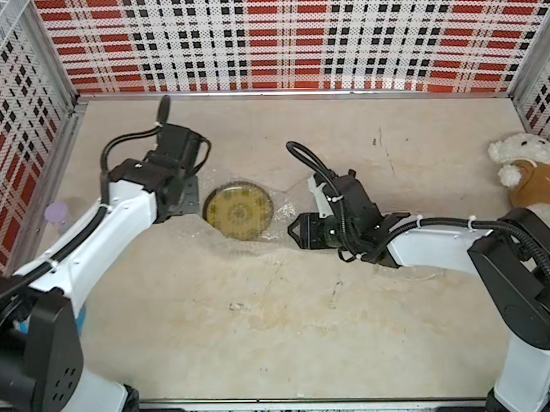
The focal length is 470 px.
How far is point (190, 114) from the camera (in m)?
1.21
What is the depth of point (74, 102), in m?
1.25
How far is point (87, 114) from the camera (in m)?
1.21
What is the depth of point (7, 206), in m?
0.99
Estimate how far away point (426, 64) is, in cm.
123.0
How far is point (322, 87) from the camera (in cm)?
127.9
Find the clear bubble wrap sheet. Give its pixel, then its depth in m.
(245, 292), 0.903 m
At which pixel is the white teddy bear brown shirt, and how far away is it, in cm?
(529, 165), 97.8 cm
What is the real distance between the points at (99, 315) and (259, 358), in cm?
31.0
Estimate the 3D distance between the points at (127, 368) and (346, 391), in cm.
38.3
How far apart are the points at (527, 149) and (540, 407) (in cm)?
55.9
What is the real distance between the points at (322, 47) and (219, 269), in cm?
59.8
